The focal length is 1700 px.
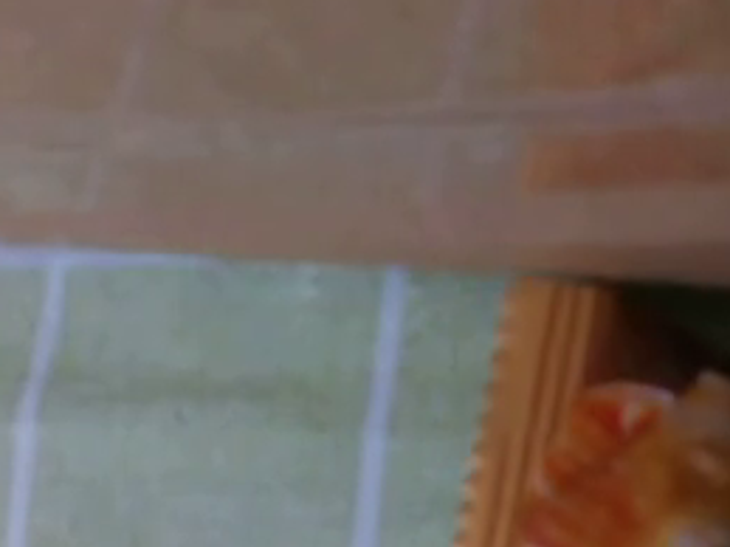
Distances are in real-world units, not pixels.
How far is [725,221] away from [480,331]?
0.116 ft

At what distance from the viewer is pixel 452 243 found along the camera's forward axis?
0.18 m

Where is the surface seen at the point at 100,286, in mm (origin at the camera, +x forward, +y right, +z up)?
(205, -32, -2)

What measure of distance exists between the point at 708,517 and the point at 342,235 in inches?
2.42

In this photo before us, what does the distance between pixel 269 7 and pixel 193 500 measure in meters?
0.09

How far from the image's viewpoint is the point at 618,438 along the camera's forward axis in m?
0.14

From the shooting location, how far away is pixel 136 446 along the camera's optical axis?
197mm

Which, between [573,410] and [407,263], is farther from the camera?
[407,263]

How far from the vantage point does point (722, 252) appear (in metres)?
0.15

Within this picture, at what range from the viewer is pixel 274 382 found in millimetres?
190

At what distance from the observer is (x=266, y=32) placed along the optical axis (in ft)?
0.41

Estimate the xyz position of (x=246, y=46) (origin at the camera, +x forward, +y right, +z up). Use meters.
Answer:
(0.128, -0.009, 0.017)

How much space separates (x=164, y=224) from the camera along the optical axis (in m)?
0.19

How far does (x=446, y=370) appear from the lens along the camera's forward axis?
7.10 inches

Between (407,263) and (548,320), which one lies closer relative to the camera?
(548,320)

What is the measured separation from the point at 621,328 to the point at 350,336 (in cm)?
4.4

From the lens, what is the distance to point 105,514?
0.643ft

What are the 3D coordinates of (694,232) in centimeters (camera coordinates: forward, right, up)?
(15.3, 2.9, 0.4)

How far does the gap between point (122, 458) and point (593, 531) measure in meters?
0.07
